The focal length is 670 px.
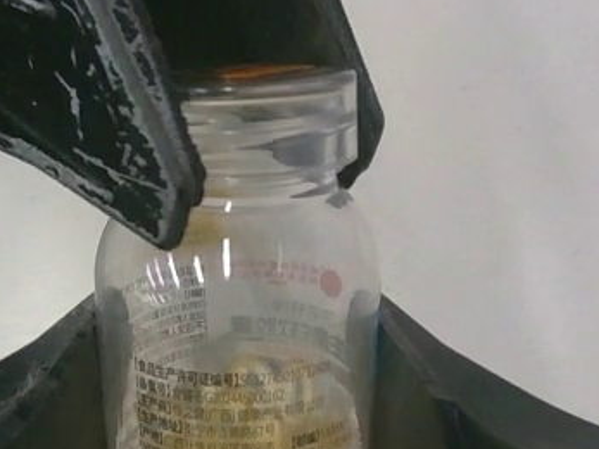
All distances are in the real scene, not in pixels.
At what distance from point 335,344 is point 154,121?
1.90 inches

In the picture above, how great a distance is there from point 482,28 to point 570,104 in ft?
0.253

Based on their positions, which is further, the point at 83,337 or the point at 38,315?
the point at 38,315

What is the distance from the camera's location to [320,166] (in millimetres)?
109

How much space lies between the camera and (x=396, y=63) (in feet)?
1.401

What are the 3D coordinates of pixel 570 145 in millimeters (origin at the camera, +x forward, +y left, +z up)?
(392, -153, 45)

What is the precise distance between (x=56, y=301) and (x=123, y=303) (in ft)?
0.847

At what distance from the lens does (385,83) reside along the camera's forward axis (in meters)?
0.419

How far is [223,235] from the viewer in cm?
10.5

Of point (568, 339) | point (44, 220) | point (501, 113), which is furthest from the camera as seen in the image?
point (501, 113)

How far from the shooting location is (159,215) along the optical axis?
89mm

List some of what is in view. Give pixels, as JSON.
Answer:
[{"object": "clear pill bottle", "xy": [245, 394]}]

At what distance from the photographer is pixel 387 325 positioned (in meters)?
0.121

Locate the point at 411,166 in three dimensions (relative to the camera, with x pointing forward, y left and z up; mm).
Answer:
(387, -63, 33)

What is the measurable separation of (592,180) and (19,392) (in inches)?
14.06

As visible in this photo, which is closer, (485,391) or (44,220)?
(485,391)

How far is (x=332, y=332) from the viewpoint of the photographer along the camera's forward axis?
0.362 feet

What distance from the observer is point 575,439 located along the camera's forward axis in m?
0.073
